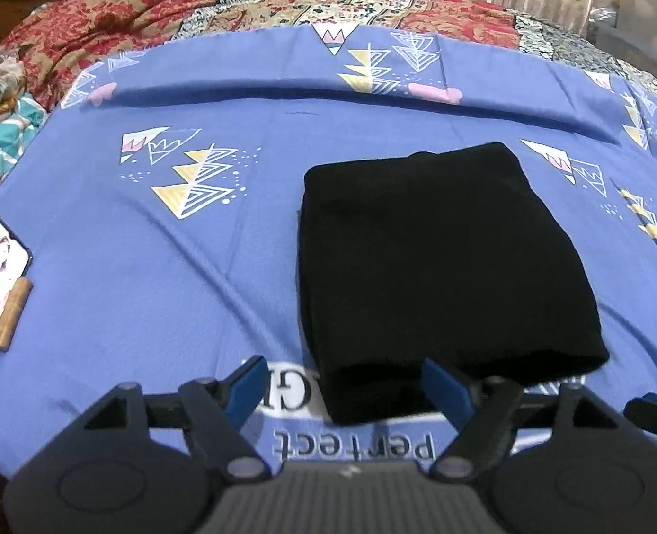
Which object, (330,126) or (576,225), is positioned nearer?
(576,225)

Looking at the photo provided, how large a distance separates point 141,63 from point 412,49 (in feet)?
1.633

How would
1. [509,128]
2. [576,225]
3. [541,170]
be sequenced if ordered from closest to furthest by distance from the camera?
[576,225]
[541,170]
[509,128]

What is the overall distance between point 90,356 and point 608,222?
0.545 meters

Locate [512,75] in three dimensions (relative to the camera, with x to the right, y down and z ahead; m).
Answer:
(0.312, -0.337, 0.488)

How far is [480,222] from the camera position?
22.9cm

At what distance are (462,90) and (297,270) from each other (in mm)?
412

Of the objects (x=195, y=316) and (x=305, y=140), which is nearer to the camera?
(x=195, y=316)

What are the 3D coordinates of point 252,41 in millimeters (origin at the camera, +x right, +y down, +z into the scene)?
(-137, -391, 515)

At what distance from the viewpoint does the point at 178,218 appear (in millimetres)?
301

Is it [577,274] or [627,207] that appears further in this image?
[627,207]

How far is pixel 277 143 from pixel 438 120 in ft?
0.788

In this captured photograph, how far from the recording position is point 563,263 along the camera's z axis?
0.697 feet

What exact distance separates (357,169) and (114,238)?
23.0 centimetres

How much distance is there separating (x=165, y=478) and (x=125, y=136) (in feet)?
1.705

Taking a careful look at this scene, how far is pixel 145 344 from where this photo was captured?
0.731 ft

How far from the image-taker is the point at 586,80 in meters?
0.500

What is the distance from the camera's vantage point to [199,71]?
492 millimetres

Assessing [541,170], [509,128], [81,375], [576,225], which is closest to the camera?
[81,375]

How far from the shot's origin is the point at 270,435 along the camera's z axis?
0.189 m

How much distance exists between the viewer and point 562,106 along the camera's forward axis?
1.551ft

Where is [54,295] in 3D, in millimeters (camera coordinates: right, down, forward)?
(-251, 23, 250)

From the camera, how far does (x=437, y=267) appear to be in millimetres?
204
